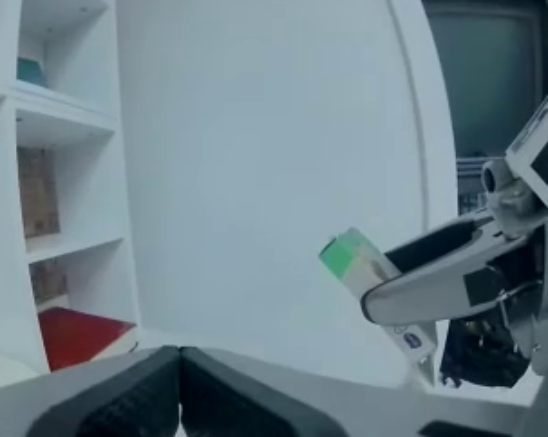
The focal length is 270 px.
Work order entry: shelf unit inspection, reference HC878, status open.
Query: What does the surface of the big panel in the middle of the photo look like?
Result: It looks plain and smooth, with no obvious pattern on it.
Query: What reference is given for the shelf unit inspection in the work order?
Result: HC878
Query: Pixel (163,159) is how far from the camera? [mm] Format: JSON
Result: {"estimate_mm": 828}
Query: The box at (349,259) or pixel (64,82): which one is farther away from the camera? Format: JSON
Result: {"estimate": "pixel (64,82)"}
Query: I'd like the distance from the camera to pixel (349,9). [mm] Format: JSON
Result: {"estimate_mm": 759}
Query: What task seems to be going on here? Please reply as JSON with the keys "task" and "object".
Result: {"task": "holding or moving an item with a robot gripper", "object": "small white and green box-like item"}
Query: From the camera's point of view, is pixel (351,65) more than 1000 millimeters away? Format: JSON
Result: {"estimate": false}
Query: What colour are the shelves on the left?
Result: White
